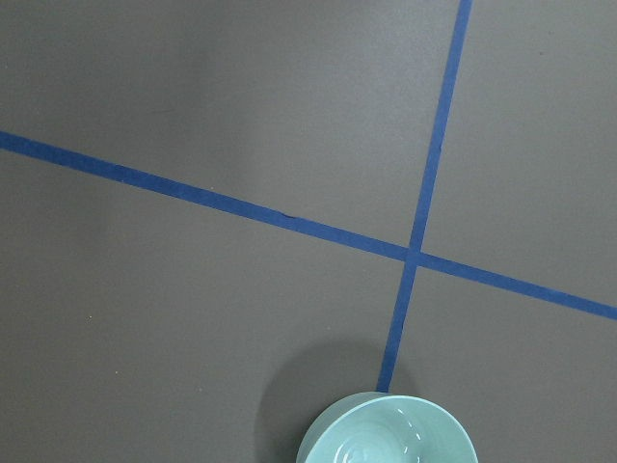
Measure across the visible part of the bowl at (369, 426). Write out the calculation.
Physical span: about 9.4 cm
Edges: (309, 427), (462, 427)
Span in the image = 462 - 309 = 153 px
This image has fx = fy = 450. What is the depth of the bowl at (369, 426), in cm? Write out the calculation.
Depth = focal length * physical span / span in the image = 450 * 9.4 / 153 = 27.6 cm
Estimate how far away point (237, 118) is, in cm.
29.4
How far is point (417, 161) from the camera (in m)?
0.325
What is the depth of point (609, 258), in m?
0.365
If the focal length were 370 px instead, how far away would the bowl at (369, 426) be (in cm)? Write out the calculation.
Depth = focal length * physical span / span in the image = 370 * 9.4 / 153 = 22.7 cm
